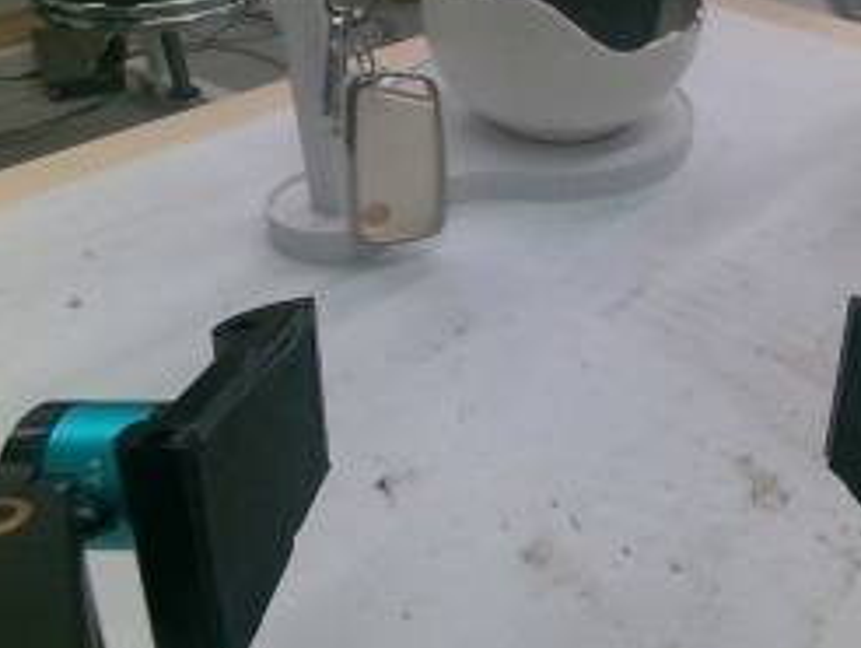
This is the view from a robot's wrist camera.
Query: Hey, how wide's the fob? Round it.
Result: approximately 3 cm
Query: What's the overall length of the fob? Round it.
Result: approximately 6 cm
